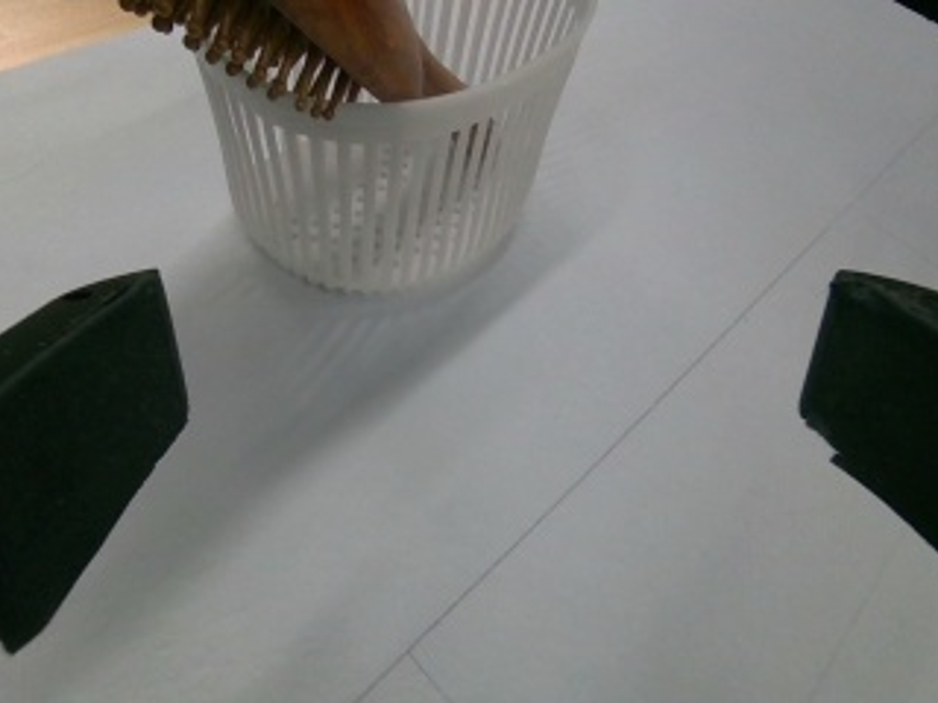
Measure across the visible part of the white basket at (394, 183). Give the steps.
Actual span: about 11.4 cm
Edges: (230, 192), (551, 112)
Apparent span = sqrt((551 - 230)^2 + (192 - 112)^2) = 331 px
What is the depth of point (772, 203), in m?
0.315
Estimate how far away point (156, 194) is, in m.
0.259
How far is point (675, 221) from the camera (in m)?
0.296
